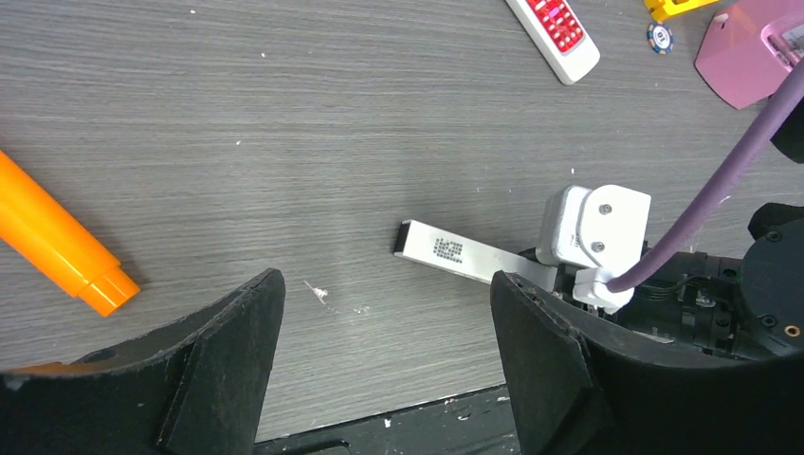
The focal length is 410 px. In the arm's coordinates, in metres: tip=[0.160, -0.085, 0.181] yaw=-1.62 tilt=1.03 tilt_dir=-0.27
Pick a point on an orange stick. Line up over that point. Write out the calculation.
Orange stick: pixel (43, 232)
Going straight down, the gripper lands at: (315, 277)
Error right in the image ≈ -0.161 m
Error up in the image ≈ 0.025 m
Image right, in the arm's axes = (cos(yaw), sin(yaw)) = (cos(-1.62), sin(-1.62)) = (-0.049, -0.999)
Image up, in the arm's axes = (-sin(yaw), cos(yaw)) = (0.999, -0.049)
Move = error right * image right + error up * image up = -0.161 * (-0.049, -0.999) + 0.025 * (0.999, -0.049) = (0.033, 0.160) m
Target = tip + move = (0.160, -0.085) + (0.033, 0.160) = (0.193, 0.075) m
Distance to move = sqrt(0.033^2 + 0.160^2) = 0.163 m
Lined up before moving (within 0.02 m)? 0.163 >= 0.02, so no
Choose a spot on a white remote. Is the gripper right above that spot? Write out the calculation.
White remote: pixel (548, 19)
Going straight down, the gripper lands at: (315, 277)
Error right in the image ≈ 0.217 m
Error up in the image ≈ 0.254 m
Image right, in the arm's axes = (cos(yaw), sin(yaw)) = (cos(-1.62), sin(-1.62)) = (-0.049, -0.999)
Image up, in the arm's axes = (-sin(yaw), cos(yaw)) = (0.999, -0.049)
Move = error right * image right + error up * image up = 0.217 * (-0.049, -0.999) + 0.254 * (0.999, -0.049) = (0.243, -0.229) m
Target = tip + move = (0.160, -0.085) + (0.243, -0.229) = (0.403, -0.314) m
Distance to move = sqrt(0.243^2 + (-0.229)^2) = 0.334 m
Lined up (within 0.02 m)? 0.334 >= 0.02, so no
